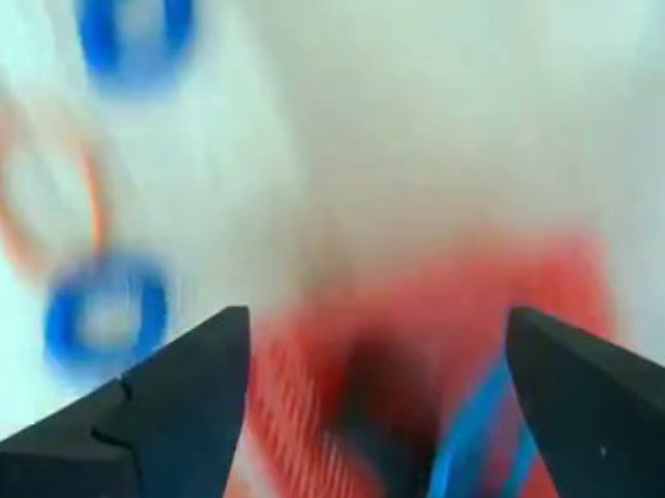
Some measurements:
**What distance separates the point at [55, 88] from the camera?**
20.8 cm

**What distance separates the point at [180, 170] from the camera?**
21.3 cm

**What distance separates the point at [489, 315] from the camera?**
22.0 cm

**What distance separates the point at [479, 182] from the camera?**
20.8 cm

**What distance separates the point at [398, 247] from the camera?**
21.6 cm

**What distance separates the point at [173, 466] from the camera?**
6.8 cm

